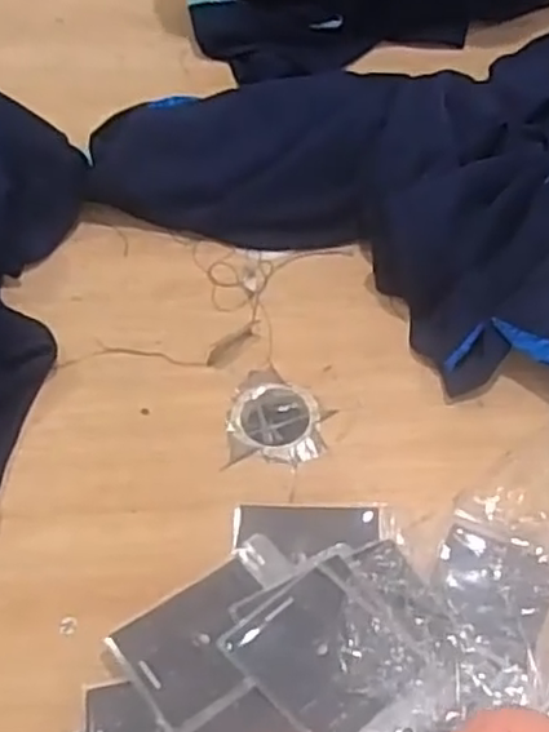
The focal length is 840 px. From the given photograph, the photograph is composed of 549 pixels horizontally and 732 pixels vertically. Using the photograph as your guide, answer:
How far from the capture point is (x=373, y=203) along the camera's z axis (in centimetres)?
69.9

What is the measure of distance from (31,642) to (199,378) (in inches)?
8.90

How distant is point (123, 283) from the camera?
28.89 inches

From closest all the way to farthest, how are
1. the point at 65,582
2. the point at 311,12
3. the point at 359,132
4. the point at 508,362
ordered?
the point at 65,582 → the point at 508,362 → the point at 359,132 → the point at 311,12

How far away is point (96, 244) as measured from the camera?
2.489 ft

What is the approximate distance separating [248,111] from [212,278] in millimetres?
155

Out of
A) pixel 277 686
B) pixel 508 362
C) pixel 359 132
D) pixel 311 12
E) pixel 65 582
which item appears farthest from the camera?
pixel 311 12

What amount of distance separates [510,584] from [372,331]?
24.2cm

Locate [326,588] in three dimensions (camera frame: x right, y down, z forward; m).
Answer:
(0.034, 0.146, 0.544)

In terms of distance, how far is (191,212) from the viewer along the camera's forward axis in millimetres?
761

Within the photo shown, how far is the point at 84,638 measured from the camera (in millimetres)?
556

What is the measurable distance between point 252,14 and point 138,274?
341 mm

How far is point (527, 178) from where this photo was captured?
673 millimetres

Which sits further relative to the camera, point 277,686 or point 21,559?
point 21,559

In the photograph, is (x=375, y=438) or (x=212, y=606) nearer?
(x=212, y=606)

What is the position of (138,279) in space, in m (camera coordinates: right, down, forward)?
(-0.115, -0.074, 0.736)

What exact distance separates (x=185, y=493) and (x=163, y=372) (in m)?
0.108

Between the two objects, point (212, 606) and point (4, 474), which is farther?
point (4, 474)

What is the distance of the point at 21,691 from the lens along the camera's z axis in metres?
0.540

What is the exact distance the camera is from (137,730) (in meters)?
0.492

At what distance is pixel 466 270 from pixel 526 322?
2.47 inches

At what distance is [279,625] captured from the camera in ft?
1.735

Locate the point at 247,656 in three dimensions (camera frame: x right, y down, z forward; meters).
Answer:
(-0.016, 0.180, 0.516)
